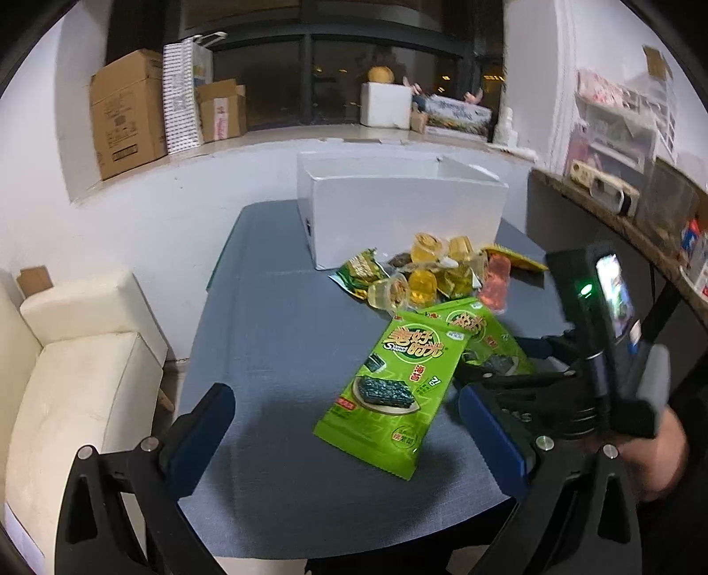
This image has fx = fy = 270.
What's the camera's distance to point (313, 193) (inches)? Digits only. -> 11.0
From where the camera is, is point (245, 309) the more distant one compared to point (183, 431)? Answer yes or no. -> yes
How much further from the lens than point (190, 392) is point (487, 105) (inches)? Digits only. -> 23.7
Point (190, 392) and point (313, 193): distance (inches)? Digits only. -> 9.4
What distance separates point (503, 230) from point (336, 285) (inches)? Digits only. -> 15.6
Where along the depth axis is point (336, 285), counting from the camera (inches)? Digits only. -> 12.7
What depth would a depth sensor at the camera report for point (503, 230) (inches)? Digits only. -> 19.1
